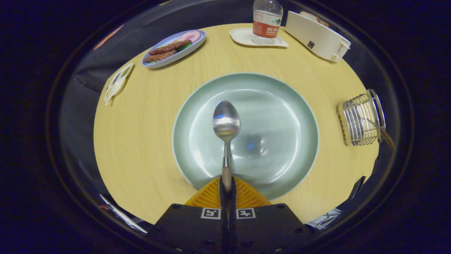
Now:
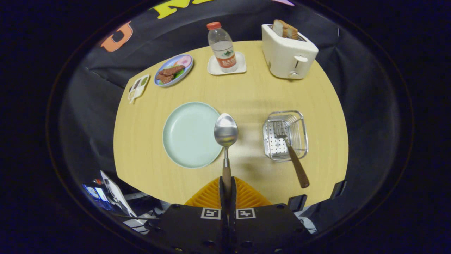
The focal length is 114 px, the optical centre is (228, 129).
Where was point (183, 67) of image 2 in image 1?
[190, 41]
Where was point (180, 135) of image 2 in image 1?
[220, 145]
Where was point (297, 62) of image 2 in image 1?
[341, 45]
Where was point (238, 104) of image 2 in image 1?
[302, 82]
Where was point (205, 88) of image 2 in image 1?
[242, 60]
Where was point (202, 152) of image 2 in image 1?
[278, 167]
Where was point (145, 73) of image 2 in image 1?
[128, 64]
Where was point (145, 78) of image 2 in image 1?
[127, 68]
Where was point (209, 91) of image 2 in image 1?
[250, 63]
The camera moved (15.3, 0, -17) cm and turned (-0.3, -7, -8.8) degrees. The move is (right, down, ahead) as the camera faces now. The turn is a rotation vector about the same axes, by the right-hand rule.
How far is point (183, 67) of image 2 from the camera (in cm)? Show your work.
In image 1: (190, 41)
Lens distortion: too large to triangulate
Depth ≈ 38.0 cm
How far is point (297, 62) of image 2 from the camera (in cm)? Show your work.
In image 1: (341, 45)
Lens distortion: too large to triangulate
Depth ≈ 19.7 cm
